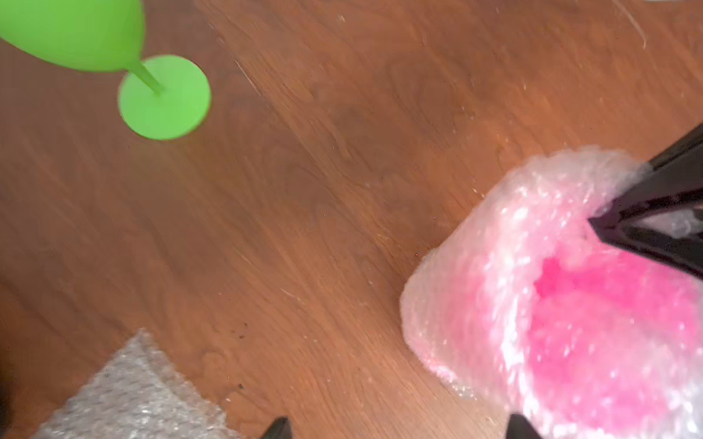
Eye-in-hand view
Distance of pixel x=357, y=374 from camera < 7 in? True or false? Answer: false
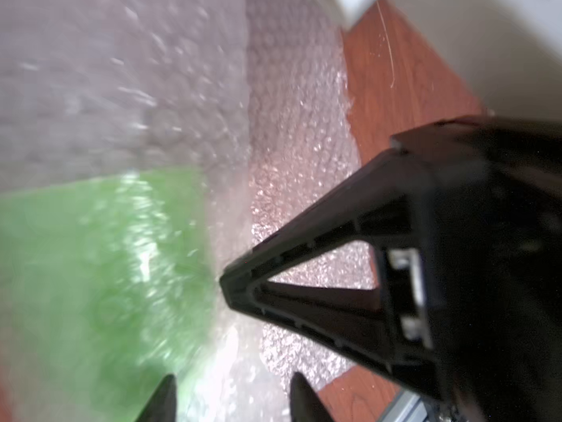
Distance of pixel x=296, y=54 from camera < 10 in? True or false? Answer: true
